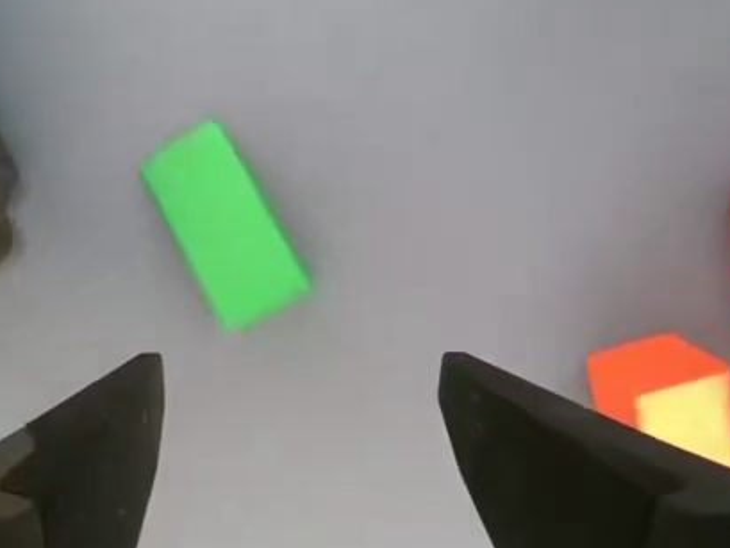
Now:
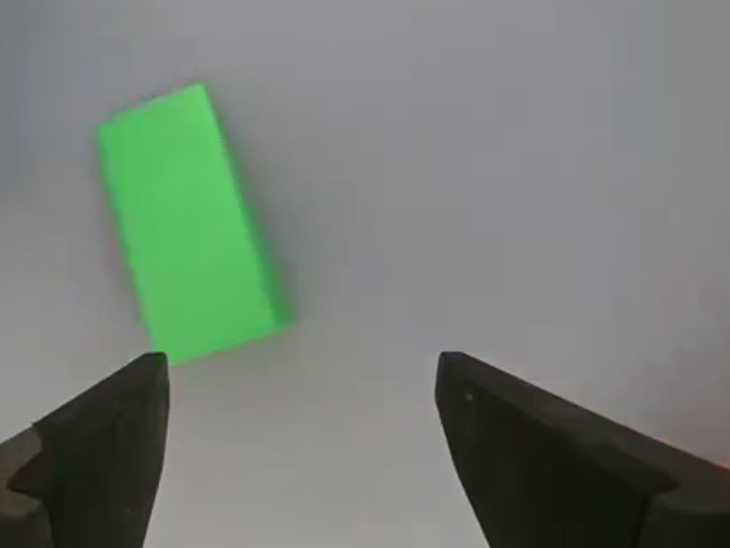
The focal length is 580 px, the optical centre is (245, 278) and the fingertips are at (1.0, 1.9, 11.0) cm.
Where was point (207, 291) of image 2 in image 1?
[249, 274]
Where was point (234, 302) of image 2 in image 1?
[272, 277]
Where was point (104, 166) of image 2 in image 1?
[153, 193]
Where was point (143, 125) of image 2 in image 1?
[177, 159]
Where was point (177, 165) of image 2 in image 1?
[210, 182]
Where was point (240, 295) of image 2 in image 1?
[273, 272]
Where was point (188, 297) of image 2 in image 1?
[235, 280]
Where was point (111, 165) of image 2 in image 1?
[160, 189]
